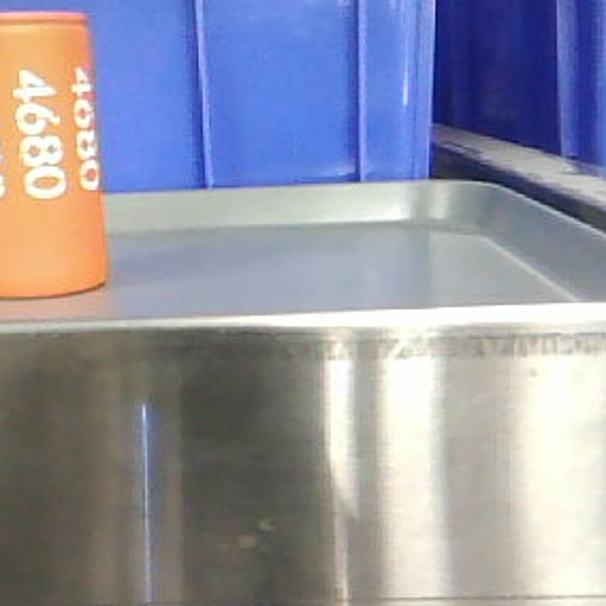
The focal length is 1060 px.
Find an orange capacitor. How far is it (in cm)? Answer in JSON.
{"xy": [24, 154], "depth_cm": 30.6}
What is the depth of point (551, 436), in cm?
21.7
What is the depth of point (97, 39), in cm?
45.4
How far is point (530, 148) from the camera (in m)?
0.582
